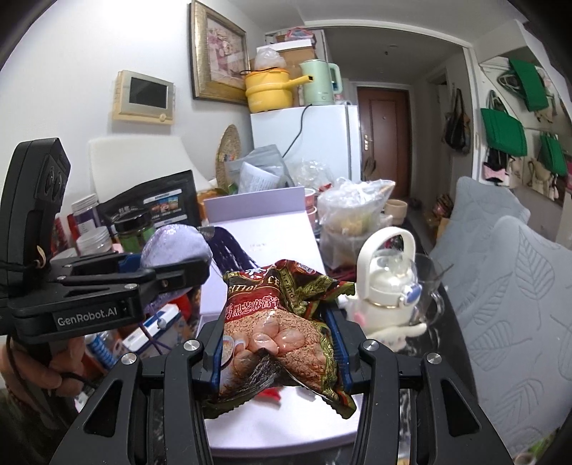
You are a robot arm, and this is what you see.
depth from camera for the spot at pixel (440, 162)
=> It's 2101 mm away.
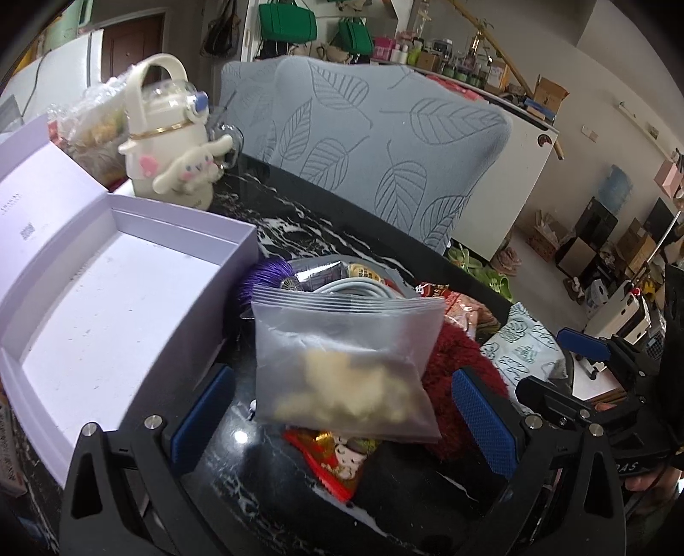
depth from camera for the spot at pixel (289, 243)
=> It's 263 mm away.
